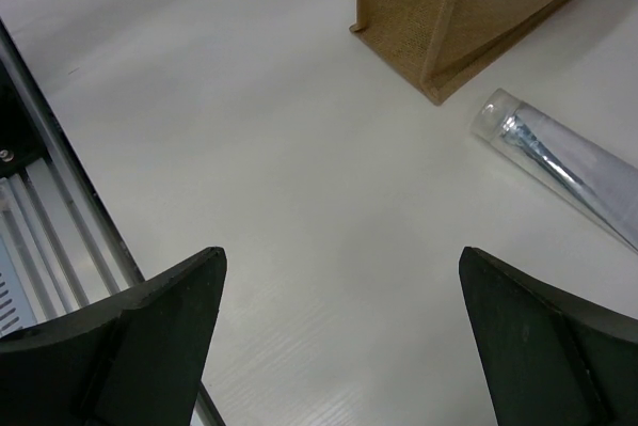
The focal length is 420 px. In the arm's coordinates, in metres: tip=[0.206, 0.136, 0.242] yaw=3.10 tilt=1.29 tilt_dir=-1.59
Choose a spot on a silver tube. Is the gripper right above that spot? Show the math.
Silver tube: at (617, 195)
Where the gripper would land: (367, 335)
Error right in the image ≈ 0.228 m
Error up in the image ≈ 0.114 m
Image right, in the arm's axes = (cos(yaw), sin(yaw)) = (cos(3.10), sin(3.10)) = (-0.999, 0.042)
Image up, in the arm's axes = (-sin(yaw), cos(yaw)) = (-0.042, -0.999)
Move = error right * image right + error up * image up = 0.228 * (-0.999, 0.042) + 0.114 * (-0.042, -0.999) = (-0.233, -0.104) m
Goal = tip + move = (0.206, 0.136) + (-0.233, -0.104) = (-0.027, 0.032) m
Length of the move = sqrt((-0.233)^2 + (-0.104)^2) = 0.255 m
Lined up (within 0.02 m)? 0.255 >= 0.02, so no
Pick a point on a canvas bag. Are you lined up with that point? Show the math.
Canvas bag: at (444, 6)
Where the gripper would land: (367, 335)
Error right in the image ≈ 0.074 m
Error up in the image ≈ 0.242 m
Image right, in the arm's axes = (cos(yaw), sin(yaw)) = (cos(3.10), sin(3.10)) = (-0.999, 0.042)
Image up, in the arm's axes = (-sin(yaw), cos(yaw)) = (-0.042, -0.999)
Move = error right * image right + error up * image up = 0.074 * (-0.999, 0.042) + 0.242 * (-0.042, -0.999) = (-0.084, -0.239) m
Goal = tip + move = (0.206, 0.136) + (-0.084, -0.239) = (0.122, -0.103) m
Length of the move = sqrt((-0.084)^2 + (-0.239)^2) = 0.253 m
Lined up (within 0.02 m)? 0.253 >= 0.02, so no
